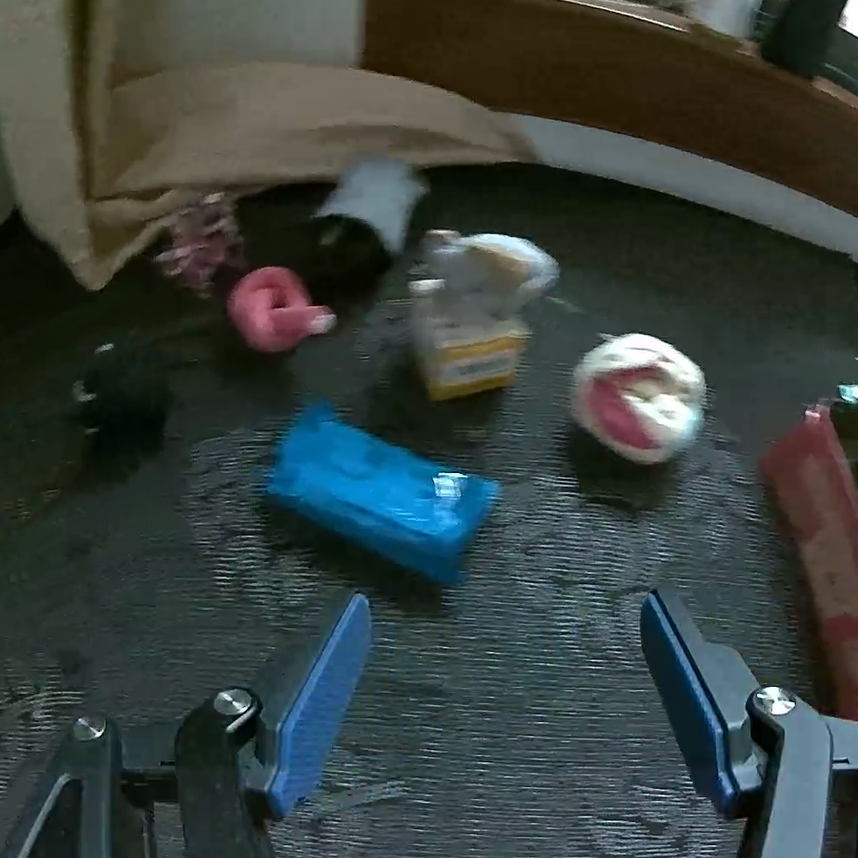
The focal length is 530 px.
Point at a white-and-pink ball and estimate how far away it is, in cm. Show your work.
Position in the image: (637, 397)
Edges: (581, 358), (696, 435)
Size in the image = √((696 − 581)² + (435 − 358)²) = 138 px
Actual size ≈ 7.2 cm
Depth = focal length × actual size / size in the image = 530 × 7.2 / 138 = 27.7 cm
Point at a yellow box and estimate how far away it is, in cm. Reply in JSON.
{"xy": [467, 358], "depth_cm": 25.5}
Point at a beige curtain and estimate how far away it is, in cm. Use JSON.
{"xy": [240, 123], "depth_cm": 29.6}
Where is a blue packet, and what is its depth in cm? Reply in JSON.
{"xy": [381, 495], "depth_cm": 22.9}
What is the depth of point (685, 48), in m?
0.304
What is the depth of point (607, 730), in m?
0.213
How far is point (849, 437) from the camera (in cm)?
31.3
